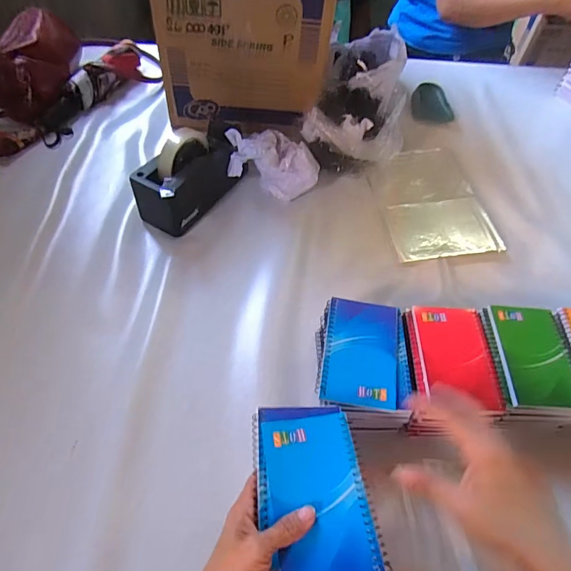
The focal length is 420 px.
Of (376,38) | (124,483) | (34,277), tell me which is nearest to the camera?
(124,483)

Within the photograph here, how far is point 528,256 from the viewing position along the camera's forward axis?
665 mm

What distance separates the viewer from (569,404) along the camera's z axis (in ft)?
1.527

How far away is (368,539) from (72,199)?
63.7 cm

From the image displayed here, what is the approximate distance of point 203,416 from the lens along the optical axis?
0.497m

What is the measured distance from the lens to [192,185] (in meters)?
0.642

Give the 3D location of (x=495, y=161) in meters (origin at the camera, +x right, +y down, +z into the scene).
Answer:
(0.392, -0.231, 0.788)

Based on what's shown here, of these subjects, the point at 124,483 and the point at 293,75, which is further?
the point at 293,75

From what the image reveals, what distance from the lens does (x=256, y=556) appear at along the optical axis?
0.315 m

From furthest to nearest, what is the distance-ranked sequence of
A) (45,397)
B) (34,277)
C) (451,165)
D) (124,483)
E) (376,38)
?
(376,38), (451,165), (34,277), (45,397), (124,483)

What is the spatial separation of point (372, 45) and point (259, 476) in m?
0.888

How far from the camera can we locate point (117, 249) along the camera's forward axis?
0.651 m

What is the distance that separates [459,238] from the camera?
673 millimetres

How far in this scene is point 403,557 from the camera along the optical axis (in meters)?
0.440

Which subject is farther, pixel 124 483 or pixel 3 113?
pixel 3 113

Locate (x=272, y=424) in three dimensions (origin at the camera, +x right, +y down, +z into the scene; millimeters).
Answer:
(-12, 130, 395)

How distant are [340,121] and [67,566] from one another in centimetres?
68.2

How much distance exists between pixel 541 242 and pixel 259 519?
2.009 ft

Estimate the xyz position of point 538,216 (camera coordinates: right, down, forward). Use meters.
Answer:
(0.437, -0.120, 0.730)

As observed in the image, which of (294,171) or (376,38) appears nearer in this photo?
(294,171)

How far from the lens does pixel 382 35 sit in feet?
2.857

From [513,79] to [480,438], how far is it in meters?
0.912

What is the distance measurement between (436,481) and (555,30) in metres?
1.525
